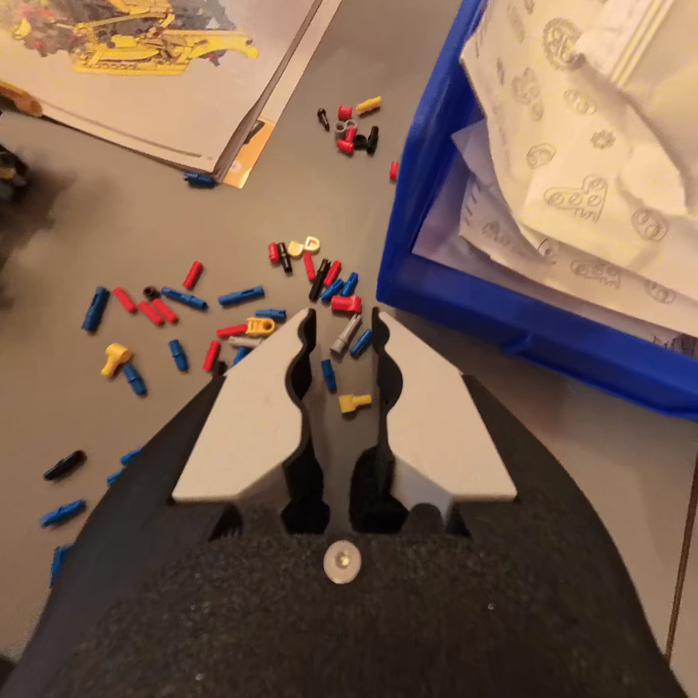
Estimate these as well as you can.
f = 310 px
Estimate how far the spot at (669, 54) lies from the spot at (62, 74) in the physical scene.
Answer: about 0.297 metres
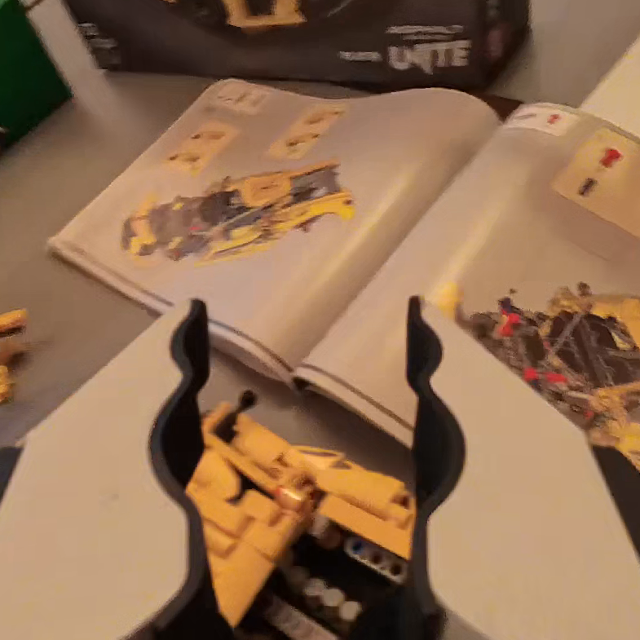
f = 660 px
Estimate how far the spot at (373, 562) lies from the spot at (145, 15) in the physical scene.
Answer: about 0.480 metres
